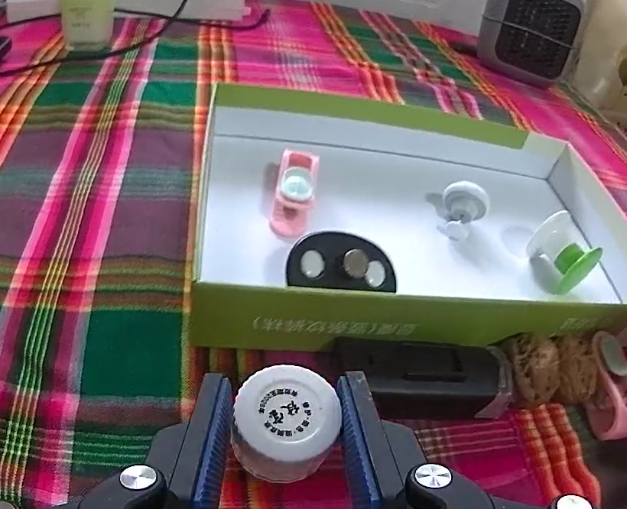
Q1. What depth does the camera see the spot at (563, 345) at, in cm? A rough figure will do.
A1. 18

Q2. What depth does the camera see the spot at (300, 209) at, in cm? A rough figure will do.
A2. 20

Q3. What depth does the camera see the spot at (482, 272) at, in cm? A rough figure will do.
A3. 23

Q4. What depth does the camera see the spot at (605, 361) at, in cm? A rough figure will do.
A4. 18

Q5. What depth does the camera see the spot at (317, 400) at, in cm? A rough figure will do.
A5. 11

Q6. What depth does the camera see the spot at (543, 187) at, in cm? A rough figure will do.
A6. 30

